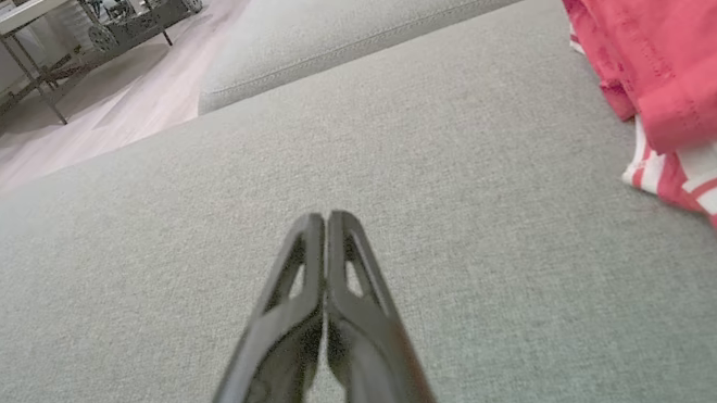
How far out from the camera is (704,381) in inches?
7.02

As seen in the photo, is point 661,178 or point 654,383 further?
point 661,178

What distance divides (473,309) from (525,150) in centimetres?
9.8

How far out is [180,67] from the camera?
2179 mm

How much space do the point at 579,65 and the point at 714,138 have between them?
127 mm

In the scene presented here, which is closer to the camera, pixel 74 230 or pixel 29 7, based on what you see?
pixel 74 230

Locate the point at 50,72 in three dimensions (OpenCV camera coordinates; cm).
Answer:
(-161.3, -67.7, 265.8)

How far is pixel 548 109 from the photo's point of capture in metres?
0.298

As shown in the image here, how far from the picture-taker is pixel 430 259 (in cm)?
24.8

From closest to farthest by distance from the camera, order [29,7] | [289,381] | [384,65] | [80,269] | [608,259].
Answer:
[289,381] < [608,259] < [80,269] < [384,65] < [29,7]

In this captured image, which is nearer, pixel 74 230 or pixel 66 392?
pixel 66 392

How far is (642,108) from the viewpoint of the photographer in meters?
0.219

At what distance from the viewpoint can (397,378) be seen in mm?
69

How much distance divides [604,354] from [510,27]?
284 mm

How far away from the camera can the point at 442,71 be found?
0.384 metres

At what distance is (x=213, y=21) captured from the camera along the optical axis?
2684 millimetres

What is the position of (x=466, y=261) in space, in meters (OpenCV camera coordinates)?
(0.047, 0.026, 0.240)

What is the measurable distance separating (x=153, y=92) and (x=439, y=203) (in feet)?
6.548

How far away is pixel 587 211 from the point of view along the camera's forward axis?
23.8 cm

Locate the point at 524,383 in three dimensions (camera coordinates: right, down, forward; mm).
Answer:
(58, 65, 196)

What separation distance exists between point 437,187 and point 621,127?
9.2cm

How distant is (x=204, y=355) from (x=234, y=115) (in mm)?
277

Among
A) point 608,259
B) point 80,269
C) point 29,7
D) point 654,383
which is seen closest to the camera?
point 654,383
